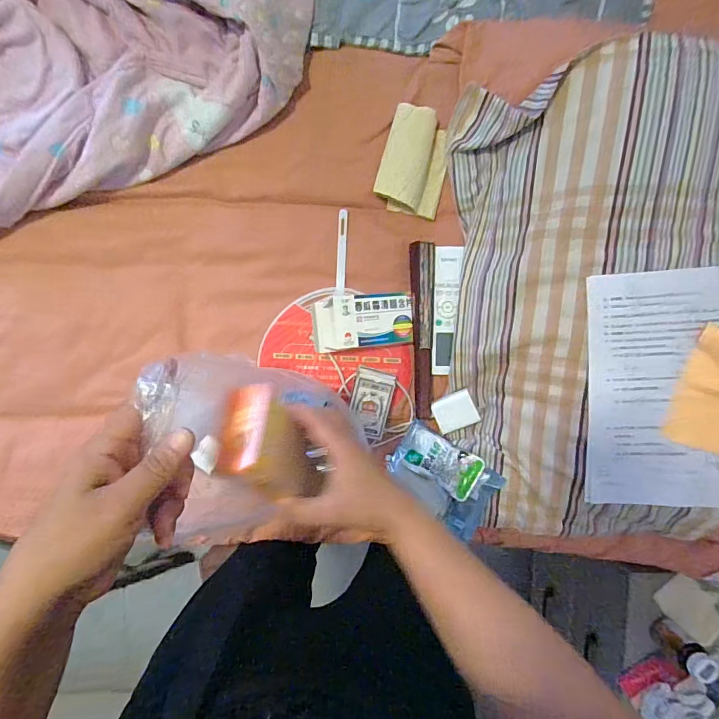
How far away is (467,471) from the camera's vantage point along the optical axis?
1.963 ft

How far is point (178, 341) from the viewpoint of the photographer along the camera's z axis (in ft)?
2.04

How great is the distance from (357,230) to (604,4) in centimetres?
50.2

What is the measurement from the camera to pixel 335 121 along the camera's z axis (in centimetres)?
60.7

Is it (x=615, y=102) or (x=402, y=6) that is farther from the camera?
(x=402, y=6)

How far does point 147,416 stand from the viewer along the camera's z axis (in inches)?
10.25

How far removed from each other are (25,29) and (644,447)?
98.2cm

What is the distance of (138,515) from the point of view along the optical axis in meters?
0.24

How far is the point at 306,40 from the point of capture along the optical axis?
582mm

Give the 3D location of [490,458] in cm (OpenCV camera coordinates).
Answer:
(19.3, 14.6, 60.3)

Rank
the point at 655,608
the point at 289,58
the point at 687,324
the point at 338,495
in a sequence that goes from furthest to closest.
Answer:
the point at 655,608 > the point at 289,58 > the point at 687,324 > the point at 338,495

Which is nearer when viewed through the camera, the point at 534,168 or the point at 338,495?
the point at 338,495

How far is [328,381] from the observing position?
2.046ft

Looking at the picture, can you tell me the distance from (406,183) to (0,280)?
0.62 metres

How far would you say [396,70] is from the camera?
610 millimetres

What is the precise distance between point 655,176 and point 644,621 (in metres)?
0.75

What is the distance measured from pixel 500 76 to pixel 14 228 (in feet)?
2.42

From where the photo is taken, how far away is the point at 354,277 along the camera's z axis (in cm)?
62.5

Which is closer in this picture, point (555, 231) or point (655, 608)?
point (555, 231)

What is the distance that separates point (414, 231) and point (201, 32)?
0.40 meters

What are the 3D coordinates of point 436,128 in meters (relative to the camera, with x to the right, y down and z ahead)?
(0.115, -0.344, 0.607)

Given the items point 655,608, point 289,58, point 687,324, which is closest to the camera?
point 687,324

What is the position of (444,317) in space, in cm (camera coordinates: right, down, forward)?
(12.9, -6.4, 62.2)
